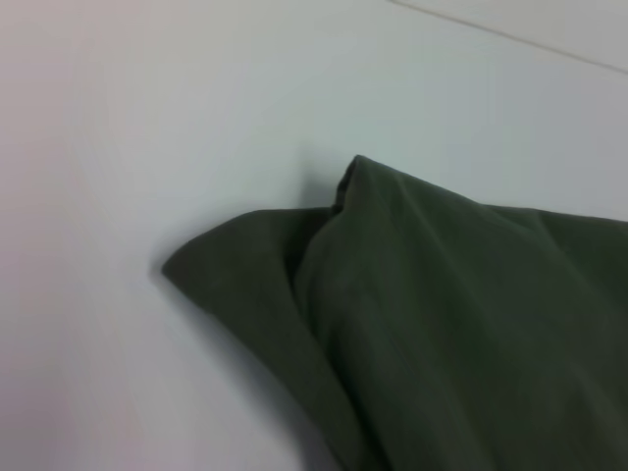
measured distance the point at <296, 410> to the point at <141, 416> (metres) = 0.05
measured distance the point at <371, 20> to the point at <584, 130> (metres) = 0.14
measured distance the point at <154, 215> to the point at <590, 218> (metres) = 0.22
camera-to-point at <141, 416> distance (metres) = 0.18
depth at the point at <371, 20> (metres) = 0.31
